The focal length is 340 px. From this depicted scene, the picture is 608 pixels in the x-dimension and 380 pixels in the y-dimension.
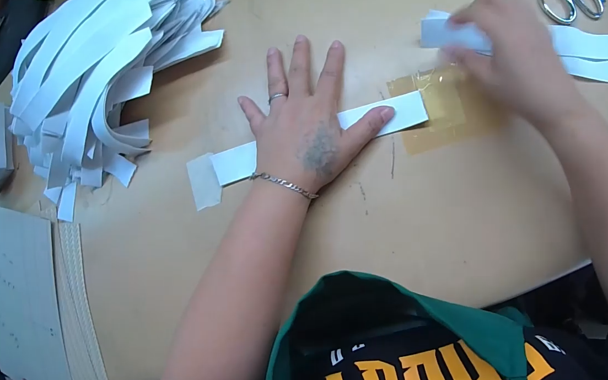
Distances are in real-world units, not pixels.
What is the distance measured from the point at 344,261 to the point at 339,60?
0.185 m

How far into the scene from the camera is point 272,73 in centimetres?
31.2

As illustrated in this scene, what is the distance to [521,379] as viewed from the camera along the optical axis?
0.136 m

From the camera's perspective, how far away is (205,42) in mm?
331

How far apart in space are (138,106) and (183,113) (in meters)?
0.074

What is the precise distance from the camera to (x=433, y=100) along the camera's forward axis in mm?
283

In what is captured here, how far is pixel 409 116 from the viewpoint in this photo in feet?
0.928

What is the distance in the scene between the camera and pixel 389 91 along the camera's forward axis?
0.295 meters

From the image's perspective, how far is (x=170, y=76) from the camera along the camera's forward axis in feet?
1.164

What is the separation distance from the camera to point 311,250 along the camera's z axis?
1.007ft

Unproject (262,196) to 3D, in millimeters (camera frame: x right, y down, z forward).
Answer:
(-32, 5, 264)

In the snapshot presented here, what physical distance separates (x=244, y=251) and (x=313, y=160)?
0.295ft

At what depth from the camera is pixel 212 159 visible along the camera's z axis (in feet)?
1.078

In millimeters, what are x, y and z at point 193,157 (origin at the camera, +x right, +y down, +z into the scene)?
(-118, -34, 345)

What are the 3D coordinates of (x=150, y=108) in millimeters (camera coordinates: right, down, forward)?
(-184, -95, 364)
